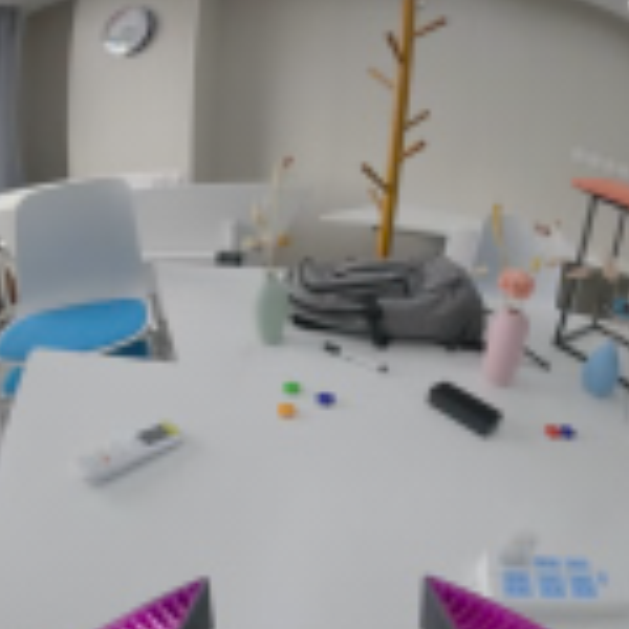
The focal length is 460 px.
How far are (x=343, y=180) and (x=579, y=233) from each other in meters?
1.64

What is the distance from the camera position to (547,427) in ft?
2.40

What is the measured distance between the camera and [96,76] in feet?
8.00

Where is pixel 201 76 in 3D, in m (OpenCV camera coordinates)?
(-0.684, -1.531, 2.519)

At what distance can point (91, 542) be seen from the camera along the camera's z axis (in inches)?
17.71

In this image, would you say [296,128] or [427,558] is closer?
[427,558]

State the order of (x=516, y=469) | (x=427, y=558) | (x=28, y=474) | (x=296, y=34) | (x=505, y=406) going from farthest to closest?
(x=296, y=34)
(x=505, y=406)
(x=516, y=469)
(x=28, y=474)
(x=427, y=558)

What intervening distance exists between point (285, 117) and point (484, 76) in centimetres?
131.2

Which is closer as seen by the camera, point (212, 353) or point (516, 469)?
point (516, 469)

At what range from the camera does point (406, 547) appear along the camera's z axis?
48.6 centimetres

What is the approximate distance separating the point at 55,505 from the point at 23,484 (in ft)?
0.25

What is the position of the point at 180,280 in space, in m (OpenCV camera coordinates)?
(-0.400, -0.115, 1.349)

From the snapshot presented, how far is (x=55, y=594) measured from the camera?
37.1cm

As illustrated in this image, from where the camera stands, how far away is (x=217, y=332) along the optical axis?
1.02m

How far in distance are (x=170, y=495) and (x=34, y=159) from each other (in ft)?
11.81

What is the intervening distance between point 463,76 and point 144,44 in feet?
6.46

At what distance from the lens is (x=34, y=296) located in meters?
1.24

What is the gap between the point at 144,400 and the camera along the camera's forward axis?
74.4 centimetres

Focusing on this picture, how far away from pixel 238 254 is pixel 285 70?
1600 mm

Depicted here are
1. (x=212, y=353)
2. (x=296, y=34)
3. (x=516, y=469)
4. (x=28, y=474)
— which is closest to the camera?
(x=28, y=474)

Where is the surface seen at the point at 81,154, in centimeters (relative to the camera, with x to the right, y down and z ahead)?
(-153.8, -116.1, 267.2)

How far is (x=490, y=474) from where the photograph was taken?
623 mm

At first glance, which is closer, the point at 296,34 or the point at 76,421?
the point at 76,421
